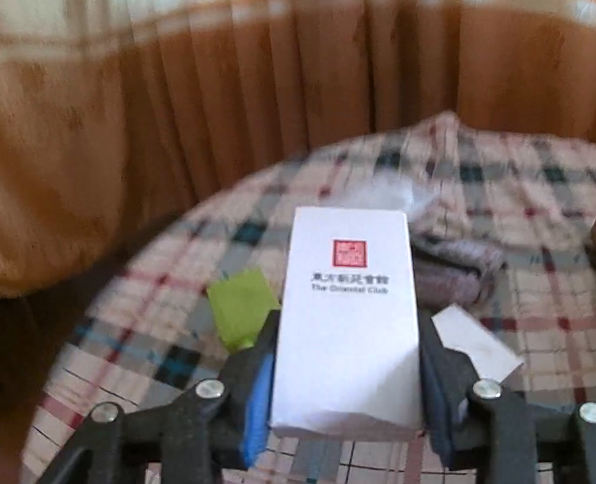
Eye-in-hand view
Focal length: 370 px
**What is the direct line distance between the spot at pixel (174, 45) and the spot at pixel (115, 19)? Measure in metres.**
approx. 0.298 metres

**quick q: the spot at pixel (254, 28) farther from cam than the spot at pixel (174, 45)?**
nope

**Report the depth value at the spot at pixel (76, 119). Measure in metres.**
approx. 0.858 metres

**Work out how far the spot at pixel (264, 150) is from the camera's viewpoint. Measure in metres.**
approx. 0.823 metres

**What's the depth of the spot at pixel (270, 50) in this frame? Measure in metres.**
approx. 0.642 metres

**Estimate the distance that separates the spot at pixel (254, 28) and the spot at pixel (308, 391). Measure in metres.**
approx. 0.740 metres

